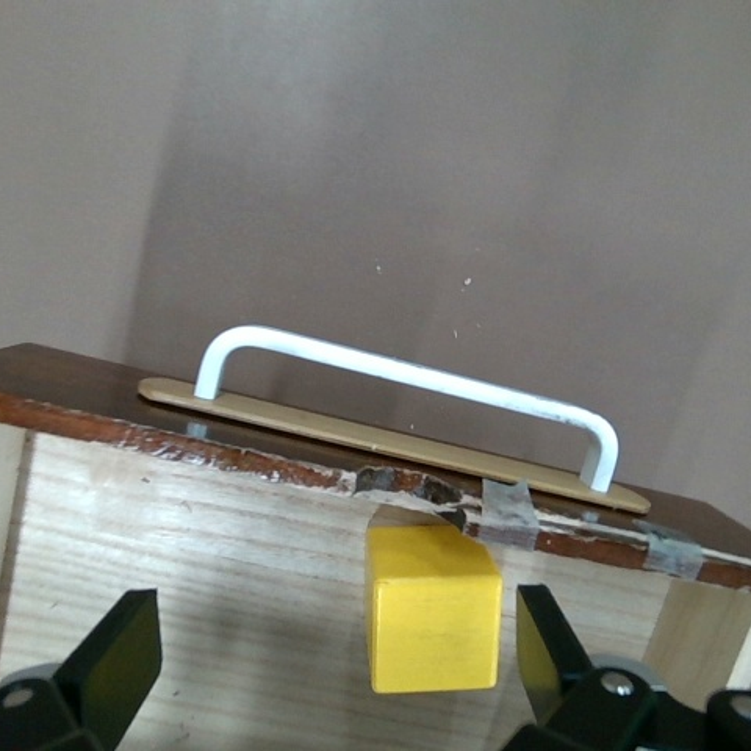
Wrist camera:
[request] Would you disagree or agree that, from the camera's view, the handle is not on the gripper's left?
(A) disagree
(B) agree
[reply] B
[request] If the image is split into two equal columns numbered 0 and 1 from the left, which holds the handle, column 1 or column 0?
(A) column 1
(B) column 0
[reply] A
